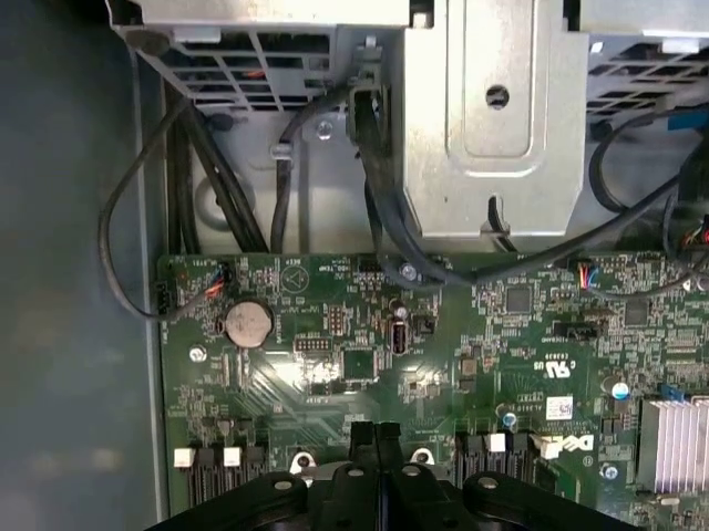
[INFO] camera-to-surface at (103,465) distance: 15.0 cm.
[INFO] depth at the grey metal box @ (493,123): 11.2 cm.
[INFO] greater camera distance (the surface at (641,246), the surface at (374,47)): The surface at (641,246).
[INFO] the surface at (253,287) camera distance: 19.5 cm.
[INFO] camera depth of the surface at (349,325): 19.9 cm.
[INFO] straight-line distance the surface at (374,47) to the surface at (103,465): 16.2 cm.
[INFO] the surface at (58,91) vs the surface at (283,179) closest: The surface at (58,91).
